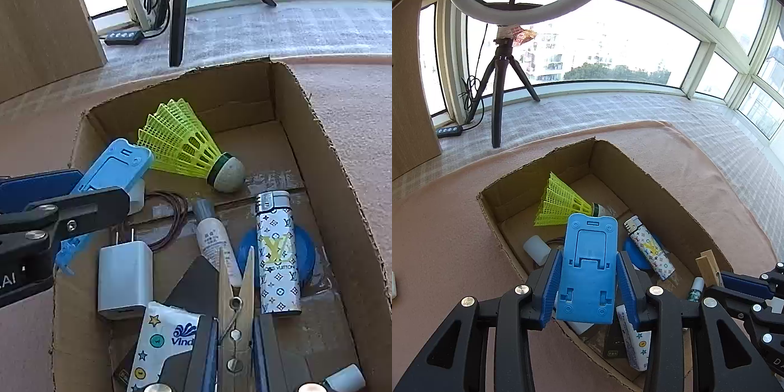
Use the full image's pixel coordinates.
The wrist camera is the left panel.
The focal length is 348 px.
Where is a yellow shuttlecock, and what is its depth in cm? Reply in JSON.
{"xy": [185, 147], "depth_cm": 23.7}
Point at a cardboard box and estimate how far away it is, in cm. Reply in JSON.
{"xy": [350, 206], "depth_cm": 17.9}
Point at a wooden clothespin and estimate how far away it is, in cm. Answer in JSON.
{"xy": [235, 324], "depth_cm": 11.6}
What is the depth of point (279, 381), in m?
0.081
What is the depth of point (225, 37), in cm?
39.3
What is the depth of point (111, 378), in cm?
20.2
